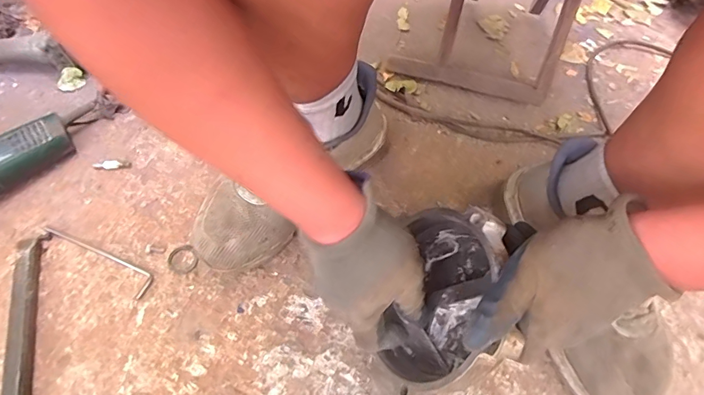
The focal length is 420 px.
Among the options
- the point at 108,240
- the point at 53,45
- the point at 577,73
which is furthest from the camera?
the point at 577,73

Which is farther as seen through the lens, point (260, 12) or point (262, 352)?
point (262, 352)

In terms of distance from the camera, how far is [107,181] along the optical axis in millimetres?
584

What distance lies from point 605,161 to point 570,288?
0.169m

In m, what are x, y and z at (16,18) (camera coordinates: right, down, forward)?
(-0.610, -0.326, 0.764)

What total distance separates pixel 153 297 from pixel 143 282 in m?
0.024

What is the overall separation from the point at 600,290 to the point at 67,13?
34.7 cm

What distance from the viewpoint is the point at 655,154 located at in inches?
12.54

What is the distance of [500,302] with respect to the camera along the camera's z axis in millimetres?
304

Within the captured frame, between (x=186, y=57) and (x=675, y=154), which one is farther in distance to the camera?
(x=675, y=154)

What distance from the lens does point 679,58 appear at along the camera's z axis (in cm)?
28.2

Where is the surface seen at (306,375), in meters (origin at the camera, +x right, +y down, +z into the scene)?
(-0.050, 0.197, 0.463)

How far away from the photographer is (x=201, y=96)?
0.781ft

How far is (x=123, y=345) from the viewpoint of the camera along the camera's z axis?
0.473m

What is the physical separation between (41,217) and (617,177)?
0.675 meters

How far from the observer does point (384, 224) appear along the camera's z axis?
12.61 inches

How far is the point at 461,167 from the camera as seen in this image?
0.609 metres

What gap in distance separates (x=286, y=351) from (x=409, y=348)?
143 mm

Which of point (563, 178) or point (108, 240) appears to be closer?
point (563, 178)

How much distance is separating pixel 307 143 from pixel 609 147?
0.286 m

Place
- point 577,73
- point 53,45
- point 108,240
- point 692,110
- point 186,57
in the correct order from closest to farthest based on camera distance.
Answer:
1. point 186,57
2. point 692,110
3. point 108,240
4. point 53,45
5. point 577,73

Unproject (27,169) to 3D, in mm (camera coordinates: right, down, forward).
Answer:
(-439, -38, 568)

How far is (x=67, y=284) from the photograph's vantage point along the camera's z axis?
0.506 metres
